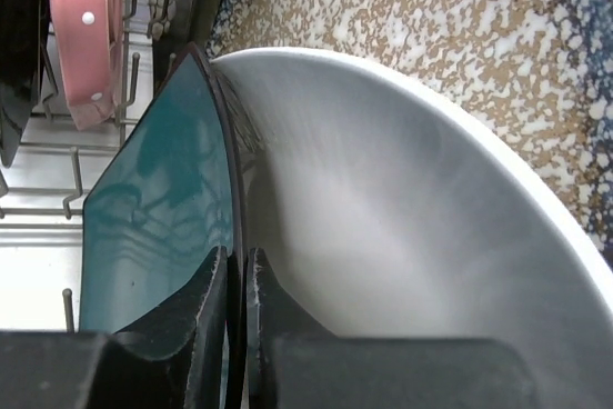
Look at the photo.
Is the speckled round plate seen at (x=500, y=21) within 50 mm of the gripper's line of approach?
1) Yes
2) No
2) No
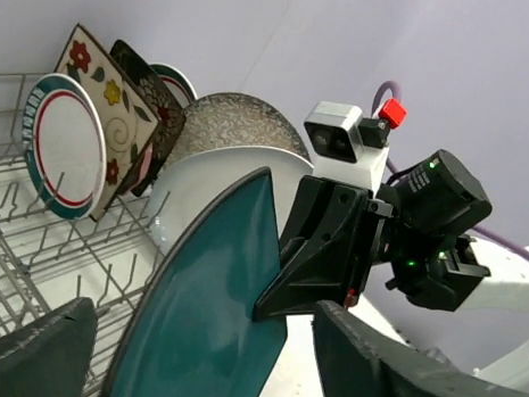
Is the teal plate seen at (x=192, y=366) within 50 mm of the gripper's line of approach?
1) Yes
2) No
2) No
